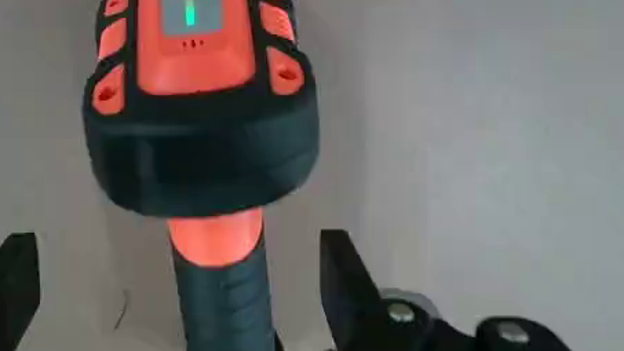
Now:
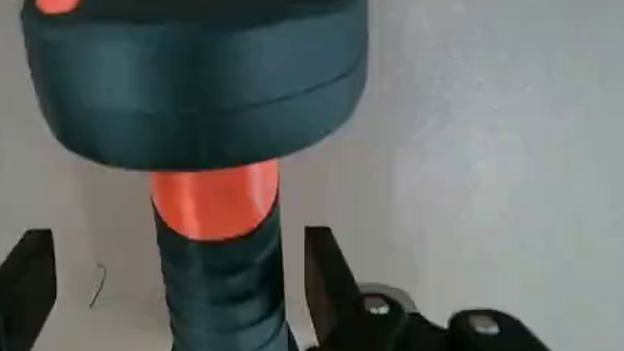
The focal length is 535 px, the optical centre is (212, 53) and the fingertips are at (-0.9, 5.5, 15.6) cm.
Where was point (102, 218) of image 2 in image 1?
[125, 253]
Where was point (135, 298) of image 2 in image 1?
[152, 320]
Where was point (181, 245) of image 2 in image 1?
[193, 270]
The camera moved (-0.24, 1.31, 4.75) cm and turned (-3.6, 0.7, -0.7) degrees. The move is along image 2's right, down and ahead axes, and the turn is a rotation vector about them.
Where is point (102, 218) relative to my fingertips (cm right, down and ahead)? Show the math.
Same point in image 1: (125, 253)
Lens distortion: small
Without the rotation = (125, 253) rotated by (3.6, -0.7, 0.7) degrees = (118, 215)
Disparity in x = 118 - 102 = 16 px
Pixels from centre = 118 - 212 = -94 px
Depth = (focal length * move right - pixels from centre * move ahead) / disparity = (535 * (-0.24) - (-94) * 4.75) / 16 = (-128.4 - (-446.5)) / 16 = 318.1 / 16 = 19.9 cm
Right of the camera = (x - centre x) * depth / focal length = (102 - 212) * 19.9 / 535 = -4.1 cm
Down from the camera = (y - centre y) * depth / focal length = (218 - 53) * 19.9 / 535 = 6.1 cm
From the fingertips = (right, down, depth) - fingertips = (-4.1, 6.1, 19.9) - (-0.9, 5.5, 15.6) = (-3.2, 0.6, 4.3) cm
Between the fingers? no
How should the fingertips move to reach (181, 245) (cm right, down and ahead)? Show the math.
Same point in image 1: (193, 270)
Lens distortion: small
Without the rotation = (193, 270) rotated by (3.6, -0.7, 0.7) degrees = (185, 232)
Disparity in y = 232 - 245 = -13 px
Pixels from centre = 232 - 53 = 179 px
Depth = (focal length * move down - pixels from centre * move ahead) / disparity = (535 * 1.31 - 179 * 4.75) / (-13) = (700.85 - 850.25) / (-13) = -149.4 / (-13) = 11.5 cm
Right of the camera = (x - centre x) * depth / focal length = (181 - 212) * 11.5 / 535 = -0.7 cm
Down from the camera = (y - centre y) * depth / focal length = (245 - 53) * 11.5 / 535 = 4.1 cm
From the fingertips = (right, down, depth) - fingertips = (-0.7, 4.1, 11.5) - (-0.9, 5.5, 15.6) = (0.2, -1.4, -4.1) cm
Between the fingers? maybe
